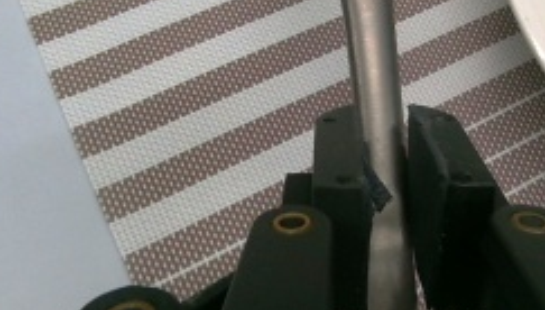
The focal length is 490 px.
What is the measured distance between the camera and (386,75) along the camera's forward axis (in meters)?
0.101

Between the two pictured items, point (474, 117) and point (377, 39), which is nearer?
point (377, 39)

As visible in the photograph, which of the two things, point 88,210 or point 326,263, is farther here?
point 88,210

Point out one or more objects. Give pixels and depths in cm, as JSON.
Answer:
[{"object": "metal utensil", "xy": [364, 19], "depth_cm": 10.3}]

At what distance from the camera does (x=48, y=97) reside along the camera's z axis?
0.173m

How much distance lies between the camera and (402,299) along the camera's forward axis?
0.299 feet

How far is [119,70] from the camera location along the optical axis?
0.174 metres

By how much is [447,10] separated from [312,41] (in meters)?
0.052

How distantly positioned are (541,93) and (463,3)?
0.044 m

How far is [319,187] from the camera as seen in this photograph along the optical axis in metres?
0.076

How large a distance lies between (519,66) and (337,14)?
0.068m

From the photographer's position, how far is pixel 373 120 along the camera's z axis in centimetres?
10.0

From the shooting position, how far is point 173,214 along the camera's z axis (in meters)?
0.160

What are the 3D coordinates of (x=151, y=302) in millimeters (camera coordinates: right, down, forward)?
(-15, 18, 64)

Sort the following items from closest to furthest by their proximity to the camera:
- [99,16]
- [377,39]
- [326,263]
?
[326,263] < [377,39] < [99,16]

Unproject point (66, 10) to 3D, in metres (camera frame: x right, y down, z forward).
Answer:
(-0.072, -0.051, 0.181)

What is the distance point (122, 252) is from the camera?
0.517 feet

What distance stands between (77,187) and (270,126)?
0.064 meters
